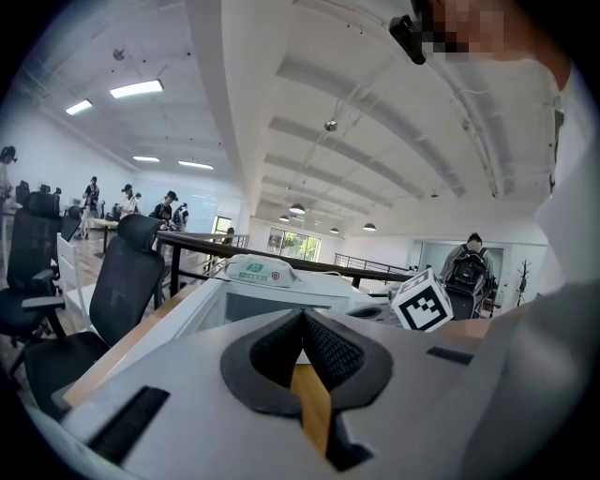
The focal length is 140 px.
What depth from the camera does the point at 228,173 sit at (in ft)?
13.888

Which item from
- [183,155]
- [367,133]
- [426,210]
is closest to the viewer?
[367,133]

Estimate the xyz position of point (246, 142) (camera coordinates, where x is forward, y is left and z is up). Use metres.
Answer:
(1.846, 0.842, 1.470)

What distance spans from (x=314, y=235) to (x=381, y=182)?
10.443ft

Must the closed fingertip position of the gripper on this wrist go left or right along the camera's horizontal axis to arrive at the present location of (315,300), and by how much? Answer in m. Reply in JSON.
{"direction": "right", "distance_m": 0.029}

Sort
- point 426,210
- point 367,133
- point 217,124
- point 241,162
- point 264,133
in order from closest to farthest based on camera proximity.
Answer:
point 217,124, point 241,162, point 367,133, point 264,133, point 426,210

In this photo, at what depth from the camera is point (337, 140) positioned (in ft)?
9.406

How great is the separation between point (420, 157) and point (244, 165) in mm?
3942

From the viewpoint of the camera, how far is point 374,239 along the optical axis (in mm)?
5472

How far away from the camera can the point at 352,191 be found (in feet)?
15.656

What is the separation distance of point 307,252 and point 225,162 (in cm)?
443.0

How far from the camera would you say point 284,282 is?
1.112 feet

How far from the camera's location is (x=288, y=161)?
4.142m

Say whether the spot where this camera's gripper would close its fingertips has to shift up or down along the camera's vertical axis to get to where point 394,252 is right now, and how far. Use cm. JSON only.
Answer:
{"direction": "down", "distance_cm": 49.5}

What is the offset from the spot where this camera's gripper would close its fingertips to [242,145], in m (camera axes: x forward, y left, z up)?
(1.594, 0.836, 1.368)

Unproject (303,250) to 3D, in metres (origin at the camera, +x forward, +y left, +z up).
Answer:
(5.638, -0.086, -0.481)

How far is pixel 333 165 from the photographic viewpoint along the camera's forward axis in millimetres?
3926

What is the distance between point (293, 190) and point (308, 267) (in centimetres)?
495.1

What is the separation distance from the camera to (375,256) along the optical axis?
5307 mm

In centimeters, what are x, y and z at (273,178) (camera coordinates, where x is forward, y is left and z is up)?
(519.3, 107.9, 234.0)

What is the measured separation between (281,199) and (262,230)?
1.549 meters

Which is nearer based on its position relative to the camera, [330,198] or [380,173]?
[380,173]

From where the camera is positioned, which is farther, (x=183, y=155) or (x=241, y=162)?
(x=183, y=155)

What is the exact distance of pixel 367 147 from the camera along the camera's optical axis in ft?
9.578

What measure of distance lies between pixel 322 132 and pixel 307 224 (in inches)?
141.64

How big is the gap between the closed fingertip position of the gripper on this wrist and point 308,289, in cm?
27.3

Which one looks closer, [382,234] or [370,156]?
[370,156]
